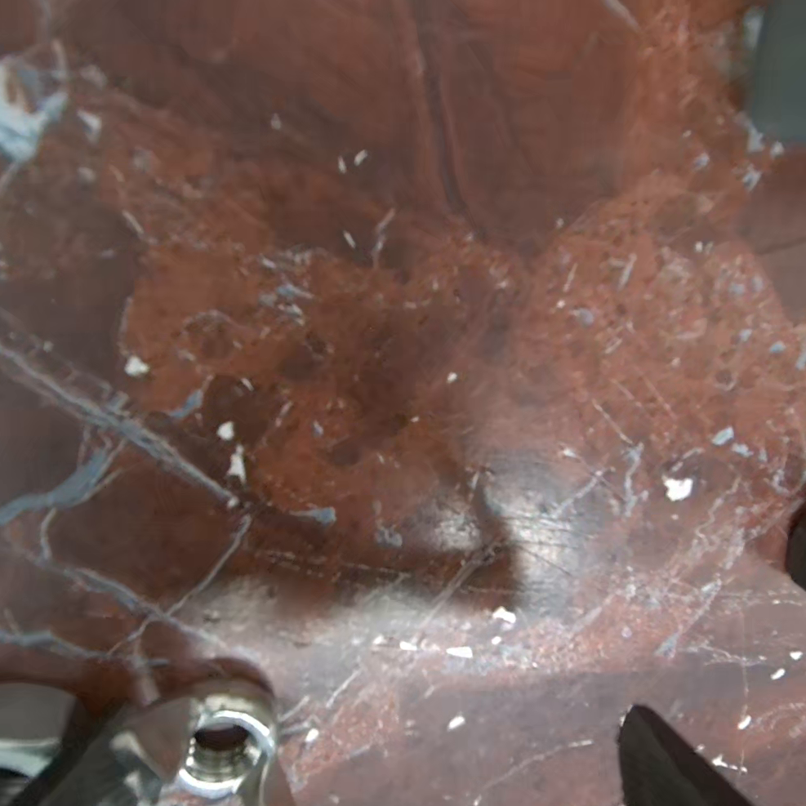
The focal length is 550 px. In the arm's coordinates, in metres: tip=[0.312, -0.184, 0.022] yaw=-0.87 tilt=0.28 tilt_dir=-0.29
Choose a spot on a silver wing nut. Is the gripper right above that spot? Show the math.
Silver wing nut: pixel (260, 754)
Where the gripper would land: (363, 680)
Gap right in the image ≈ -0.020 m
Gap up in the image ≈ -0.010 m
Image right, in the arm's axes = (cos(yaw), sin(yaw)) = (cos(-0.87), sin(-0.87)) = (0.645, -0.764)
Image up, in the arm's axes = (-sin(yaw), cos(yaw)) = (0.764, 0.645)
Move = gap right × image right + gap up × image up = -0.020 × (0.645, -0.764) + (-0.010) × (0.764, 0.645) = (-0.021, 0.009) m
Target = tip + move = (0.312, -0.184) + (-0.021, 0.009) = (0.291, -0.175) m
Distance to move = √((-0.021)² + 0.009²) = 0.023 m
Lined up (within 0.02 m)? 0.023 ≥ 0.02, so no
